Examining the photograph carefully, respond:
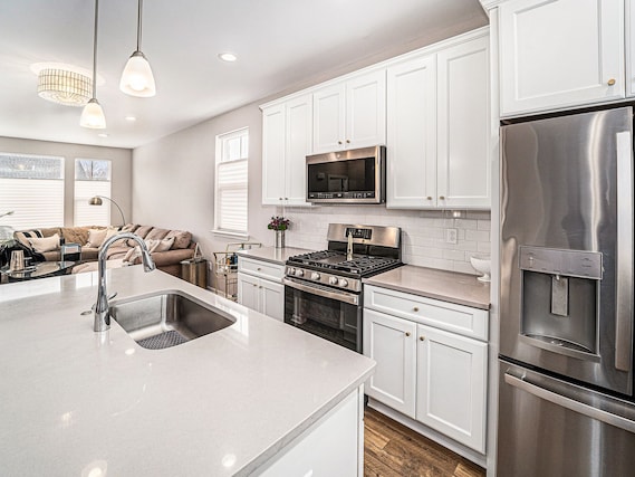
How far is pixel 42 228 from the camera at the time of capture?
21.1 ft

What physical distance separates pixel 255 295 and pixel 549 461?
238cm

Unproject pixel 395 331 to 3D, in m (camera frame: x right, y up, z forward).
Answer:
(0.48, -0.58, 2.08)

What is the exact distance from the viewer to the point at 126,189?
7.60 m

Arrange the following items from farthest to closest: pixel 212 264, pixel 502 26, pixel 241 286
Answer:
pixel 212 264 > pixel 241 286 > pixel 502 26

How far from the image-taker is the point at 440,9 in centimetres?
225

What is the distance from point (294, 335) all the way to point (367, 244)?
1729mm

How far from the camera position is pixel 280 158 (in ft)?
11.0

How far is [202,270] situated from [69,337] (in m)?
3.91

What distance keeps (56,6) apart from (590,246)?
3.37 m

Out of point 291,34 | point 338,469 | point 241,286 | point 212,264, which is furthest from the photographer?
point 212,264

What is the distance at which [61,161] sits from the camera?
6.70m

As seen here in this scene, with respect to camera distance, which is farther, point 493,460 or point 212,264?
point 212,264

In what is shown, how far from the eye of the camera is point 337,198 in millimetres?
2791

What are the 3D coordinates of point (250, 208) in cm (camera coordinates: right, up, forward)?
(-88, 39, 425)

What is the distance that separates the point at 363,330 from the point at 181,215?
4594 mm

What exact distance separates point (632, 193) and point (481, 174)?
87 cm

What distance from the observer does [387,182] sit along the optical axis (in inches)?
100

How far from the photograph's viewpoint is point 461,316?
182 cm

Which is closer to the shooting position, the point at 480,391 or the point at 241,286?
the point at 480,391

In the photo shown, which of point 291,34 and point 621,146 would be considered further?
point 291,34

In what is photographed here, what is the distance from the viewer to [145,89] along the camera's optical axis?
161 centimetres

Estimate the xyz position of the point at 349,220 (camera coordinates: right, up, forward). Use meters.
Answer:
(0.30, 0.17, 3.08)
